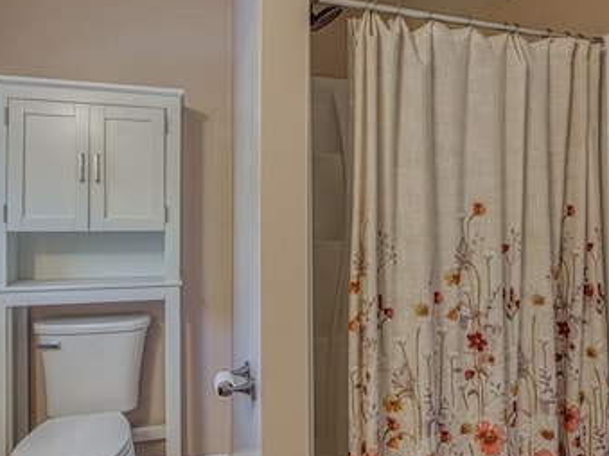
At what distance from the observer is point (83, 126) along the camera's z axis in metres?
1.78

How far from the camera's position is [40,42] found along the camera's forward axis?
6.34ft

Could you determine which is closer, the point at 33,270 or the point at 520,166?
the point at 520,166

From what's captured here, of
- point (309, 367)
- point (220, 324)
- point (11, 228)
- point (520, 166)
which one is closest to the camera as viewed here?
point (309, 367)

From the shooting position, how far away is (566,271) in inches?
62.3

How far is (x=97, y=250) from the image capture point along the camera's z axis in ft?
6.64

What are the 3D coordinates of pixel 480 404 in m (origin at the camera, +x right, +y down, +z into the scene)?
(0.58, 0.57, 1.44)

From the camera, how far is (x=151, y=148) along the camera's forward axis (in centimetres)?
185

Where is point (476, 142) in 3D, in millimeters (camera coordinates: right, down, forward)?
(570, -283, 1433)

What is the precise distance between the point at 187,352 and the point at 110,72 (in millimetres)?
1316

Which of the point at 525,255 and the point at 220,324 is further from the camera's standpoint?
the point at 220,324

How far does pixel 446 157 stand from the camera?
1.41 m

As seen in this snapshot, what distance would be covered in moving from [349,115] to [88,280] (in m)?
1.29

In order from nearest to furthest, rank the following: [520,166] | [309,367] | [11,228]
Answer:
[309,367] → [520,166] → [11,228]

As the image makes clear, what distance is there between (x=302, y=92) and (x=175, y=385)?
134 cm

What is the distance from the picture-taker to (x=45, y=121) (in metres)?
1.75

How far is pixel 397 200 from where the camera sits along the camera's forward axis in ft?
4.51

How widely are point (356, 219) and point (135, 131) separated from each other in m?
1.05

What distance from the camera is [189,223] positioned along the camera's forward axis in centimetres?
210

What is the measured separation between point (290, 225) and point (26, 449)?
1.24 meters

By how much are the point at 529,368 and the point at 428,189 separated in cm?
71

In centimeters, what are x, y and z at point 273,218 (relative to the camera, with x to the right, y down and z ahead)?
(-7, -3, 113)

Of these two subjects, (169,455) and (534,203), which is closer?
(534,203)
